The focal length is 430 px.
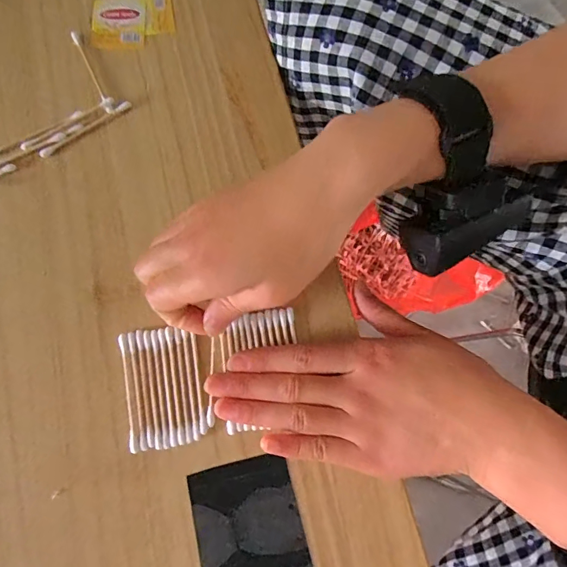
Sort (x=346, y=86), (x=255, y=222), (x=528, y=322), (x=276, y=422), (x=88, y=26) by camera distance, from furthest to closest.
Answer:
(x=528, y=322), (x=88, y=26), (x=346, y=86), (x=276, y=422), (x=255, y=222)

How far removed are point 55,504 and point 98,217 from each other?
17.8 cm

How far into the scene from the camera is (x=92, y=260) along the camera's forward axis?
282 millimetres

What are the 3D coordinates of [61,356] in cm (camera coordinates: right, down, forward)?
(-14.0, 4.6, 27.0)

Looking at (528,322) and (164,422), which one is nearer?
(164,422)

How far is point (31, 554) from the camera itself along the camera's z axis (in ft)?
0.804

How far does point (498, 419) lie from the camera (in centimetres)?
22.0

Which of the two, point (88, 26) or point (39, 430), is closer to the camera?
point (39, 430)

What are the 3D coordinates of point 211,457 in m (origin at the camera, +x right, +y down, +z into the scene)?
(-0.043, 0.105, 0.257)

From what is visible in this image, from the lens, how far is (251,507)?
0.834ft

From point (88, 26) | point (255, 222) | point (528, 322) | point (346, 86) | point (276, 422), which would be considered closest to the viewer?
point (255, 222)

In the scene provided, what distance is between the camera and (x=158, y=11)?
322mm

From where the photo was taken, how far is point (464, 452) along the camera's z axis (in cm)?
22.5

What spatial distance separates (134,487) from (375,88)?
0.940 ft

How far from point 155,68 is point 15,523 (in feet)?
1.011

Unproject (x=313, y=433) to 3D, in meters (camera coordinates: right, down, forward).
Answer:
(0.017, 0.086, 0.245)

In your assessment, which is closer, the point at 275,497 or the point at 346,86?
the point at 275,497

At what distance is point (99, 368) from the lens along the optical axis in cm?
26.8

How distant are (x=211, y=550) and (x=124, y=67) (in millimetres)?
325

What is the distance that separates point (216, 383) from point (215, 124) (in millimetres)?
180

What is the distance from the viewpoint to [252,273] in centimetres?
21.1

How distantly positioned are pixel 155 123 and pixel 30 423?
0.212 m

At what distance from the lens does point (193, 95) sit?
30.8 cm
